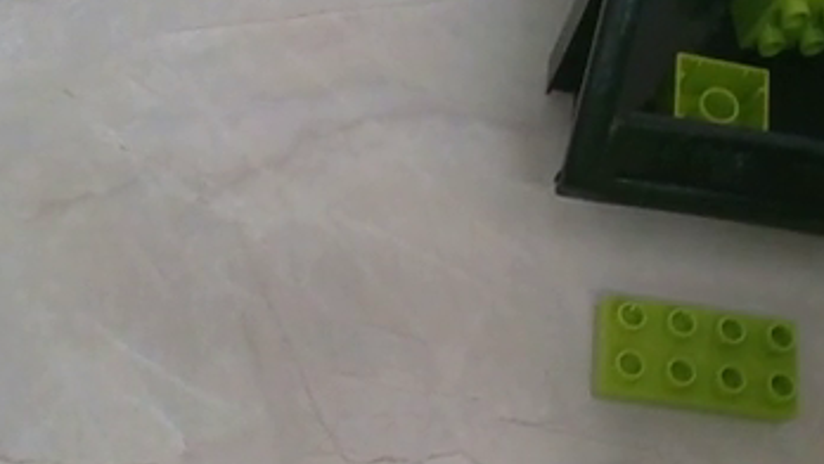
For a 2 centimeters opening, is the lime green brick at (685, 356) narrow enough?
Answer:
nope
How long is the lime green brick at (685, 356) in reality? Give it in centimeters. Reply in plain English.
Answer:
6.3 centimeters, roughly.
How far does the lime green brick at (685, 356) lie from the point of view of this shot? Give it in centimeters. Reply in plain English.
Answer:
It's roughly 29.2 centimeters from the lens.
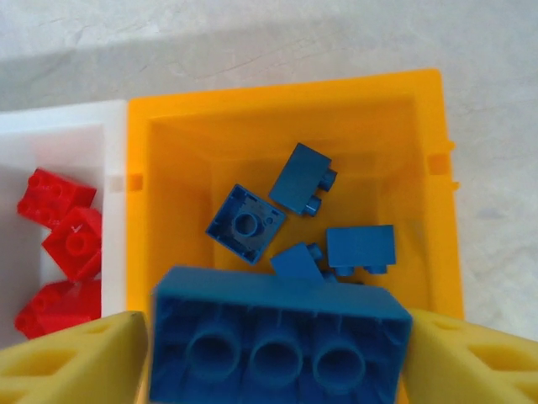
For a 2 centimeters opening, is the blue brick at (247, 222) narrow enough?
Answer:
nope
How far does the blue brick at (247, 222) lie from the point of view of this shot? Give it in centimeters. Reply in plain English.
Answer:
It's roughly 17.7 centimeters from the lens.
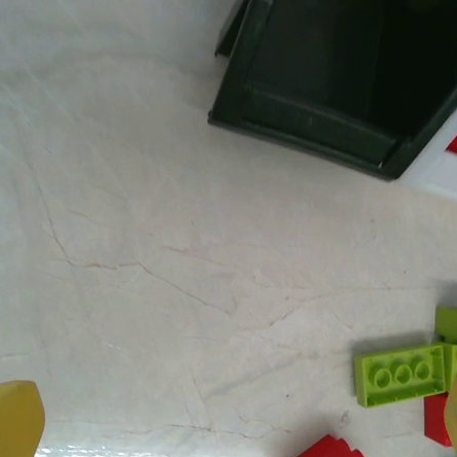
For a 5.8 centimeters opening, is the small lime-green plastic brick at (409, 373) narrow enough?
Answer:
yep
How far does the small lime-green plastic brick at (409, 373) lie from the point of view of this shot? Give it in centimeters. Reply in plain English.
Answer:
It's roughly 26.2 centimeters from the lens.
